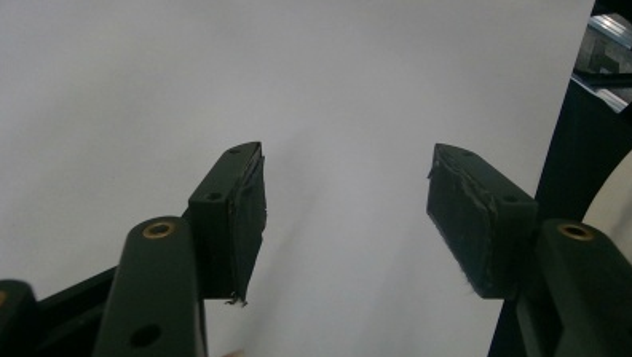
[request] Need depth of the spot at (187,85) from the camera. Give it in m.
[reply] I'd estimate 0.182 m.
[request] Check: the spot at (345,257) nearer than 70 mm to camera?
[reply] No.
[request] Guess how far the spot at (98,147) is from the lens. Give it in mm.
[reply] I'd say 162 mm.
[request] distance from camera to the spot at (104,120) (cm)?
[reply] The depth is 16.7 cm.
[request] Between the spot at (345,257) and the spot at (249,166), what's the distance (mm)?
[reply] Roughly 91 mm in a straight line.
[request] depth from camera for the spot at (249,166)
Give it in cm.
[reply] Its depth is about 9.5 cm.
